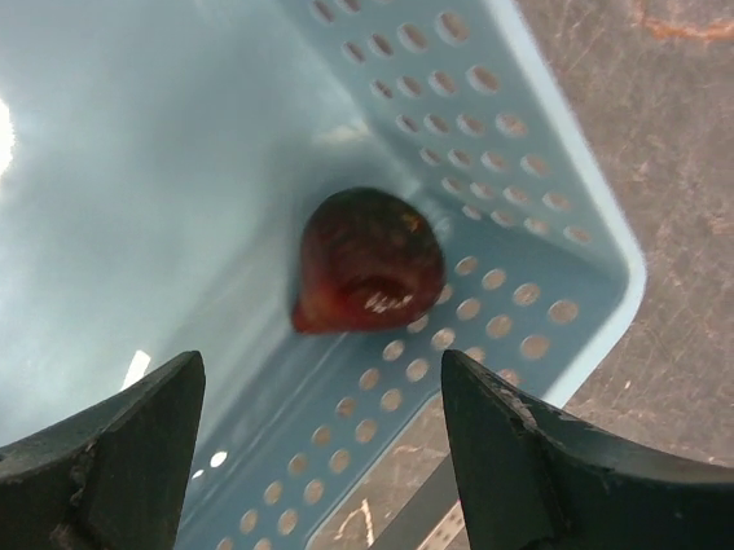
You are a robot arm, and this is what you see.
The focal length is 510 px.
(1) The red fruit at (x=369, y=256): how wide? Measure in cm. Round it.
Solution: 5 cm
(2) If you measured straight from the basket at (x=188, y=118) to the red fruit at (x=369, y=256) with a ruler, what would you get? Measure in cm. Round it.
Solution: 7 cm
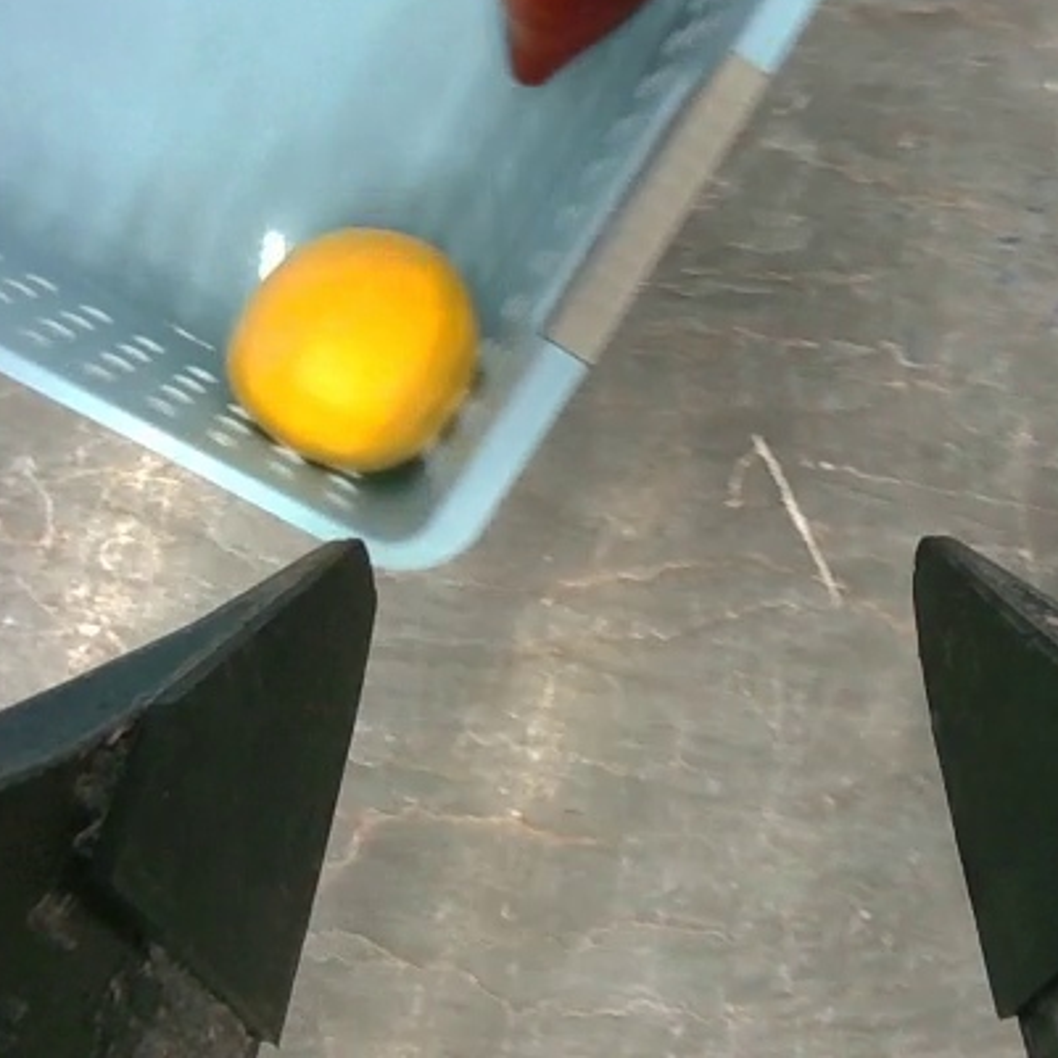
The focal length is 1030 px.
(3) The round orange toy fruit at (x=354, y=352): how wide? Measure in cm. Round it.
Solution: 6 cm
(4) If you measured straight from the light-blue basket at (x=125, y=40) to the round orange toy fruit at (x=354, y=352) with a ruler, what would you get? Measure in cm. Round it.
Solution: 12 cm
